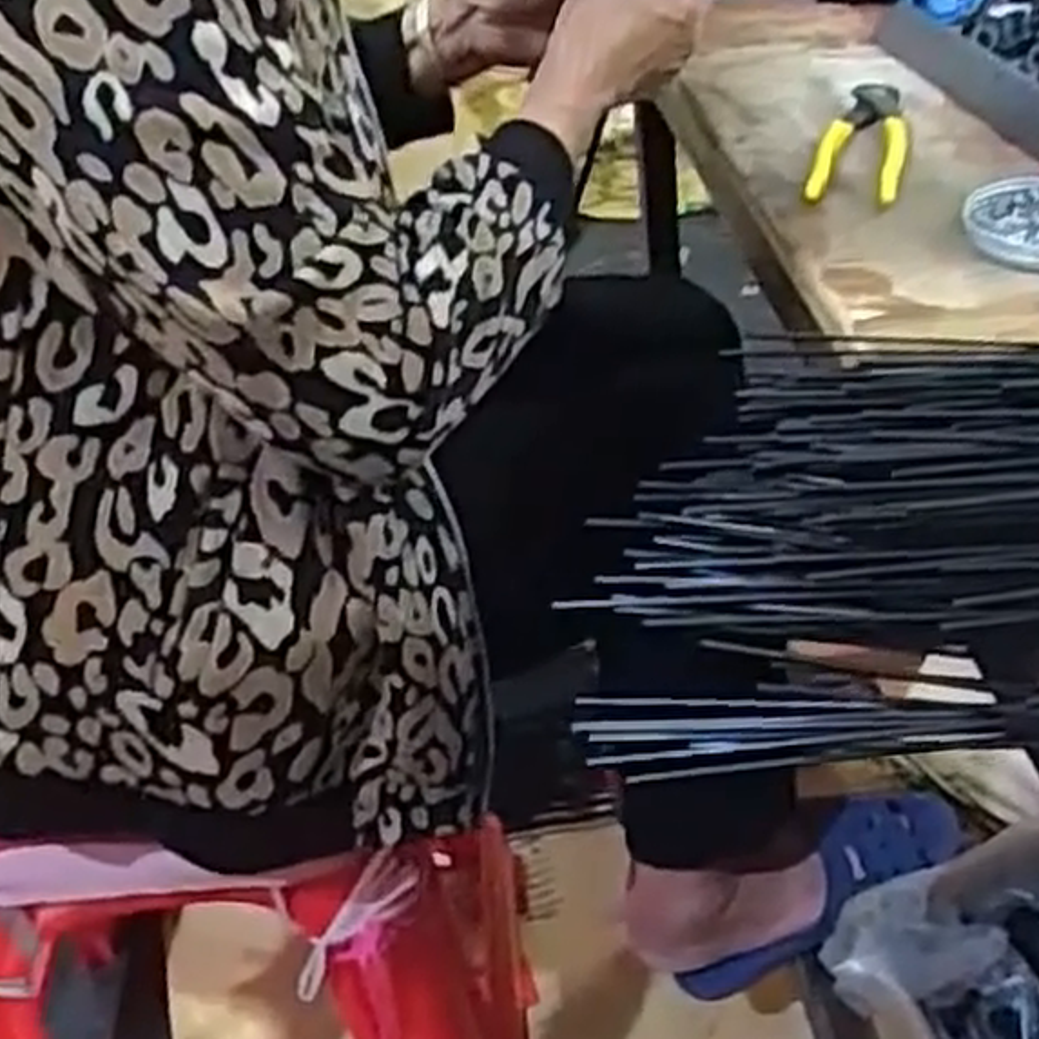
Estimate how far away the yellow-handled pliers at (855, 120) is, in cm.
79.0
